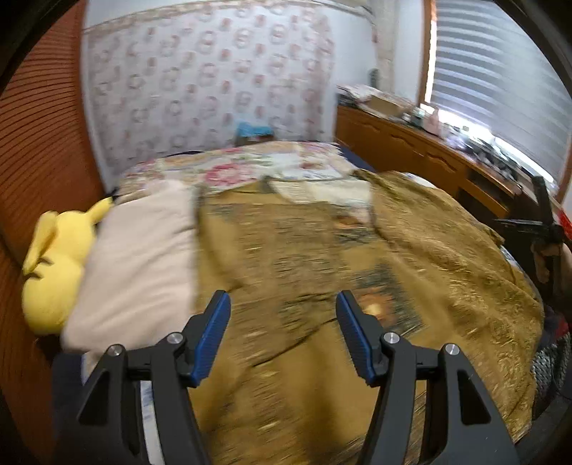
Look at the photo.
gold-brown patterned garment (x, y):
<304, 250>
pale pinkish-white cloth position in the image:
<143, 250>
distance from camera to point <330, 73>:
169 cm
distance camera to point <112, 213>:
24 cm
